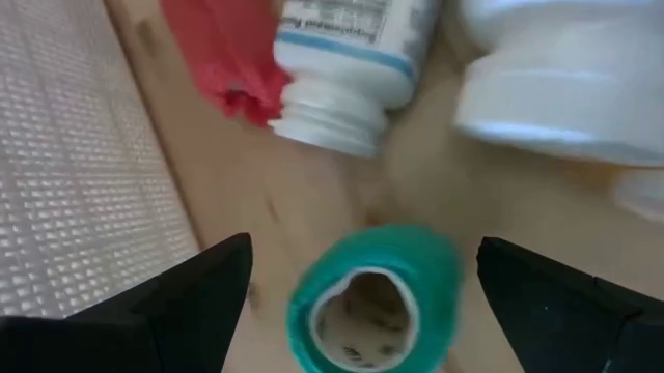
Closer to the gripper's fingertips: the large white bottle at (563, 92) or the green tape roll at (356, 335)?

The green tape roll

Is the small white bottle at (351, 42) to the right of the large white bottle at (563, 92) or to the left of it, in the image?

Left

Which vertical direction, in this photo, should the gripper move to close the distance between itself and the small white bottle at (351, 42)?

Up

